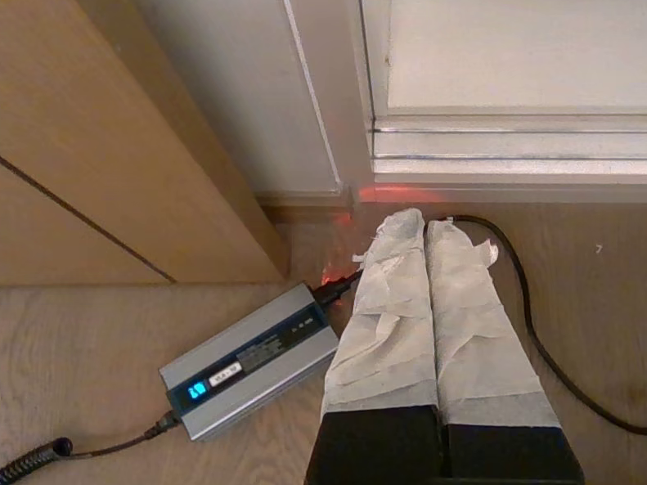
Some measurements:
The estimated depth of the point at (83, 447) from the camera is 0.73 m.
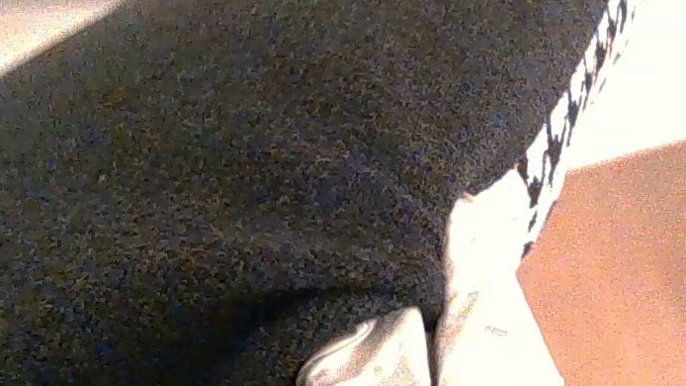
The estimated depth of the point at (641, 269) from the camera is 1.50 m.
